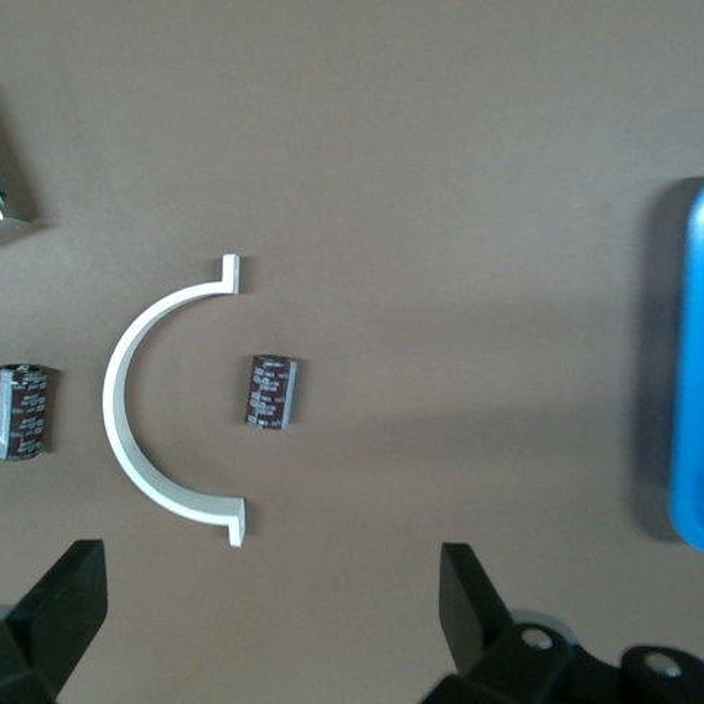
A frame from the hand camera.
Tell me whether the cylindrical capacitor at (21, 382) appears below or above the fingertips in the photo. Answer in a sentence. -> The cylindrical capacitor at (21, 382) appears above the fingertips in the photo.
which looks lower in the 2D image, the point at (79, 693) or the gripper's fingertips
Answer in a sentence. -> In the 2D image, the point at (79, 693) appears lower than the gripper's fingertips.
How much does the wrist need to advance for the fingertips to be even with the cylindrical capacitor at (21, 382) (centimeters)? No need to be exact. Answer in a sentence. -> Measured along the approach axis, the fingertips are short of the cylindrical capacitor at (21, 382) by 21 centimeters.
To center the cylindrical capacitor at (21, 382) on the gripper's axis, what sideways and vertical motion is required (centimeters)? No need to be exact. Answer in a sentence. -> To line the gripper up with the cylindrical capacitor at (21, 382) in its own frame, it should move 18 centimeters left and 3 centimeters up.
